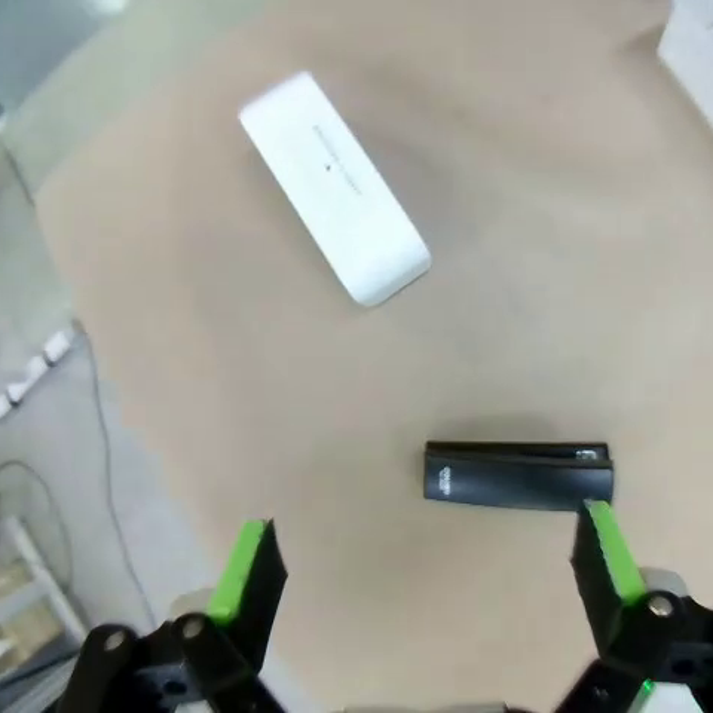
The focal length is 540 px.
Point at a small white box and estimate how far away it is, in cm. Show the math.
Pixel: (375, 251)
Edge pixels: (299, 213), (372, 165)
Span in pixels = √((372 - 299)² + (213 - 165)²) = 87 px
Real span ≈ 4.7 cm
Distance from the camera = focal length · real span / span in pixels = 540 · 4.7 / 87 = 29.2 cm
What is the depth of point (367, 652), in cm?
36.7
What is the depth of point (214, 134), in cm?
36.3
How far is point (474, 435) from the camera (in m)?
0.346
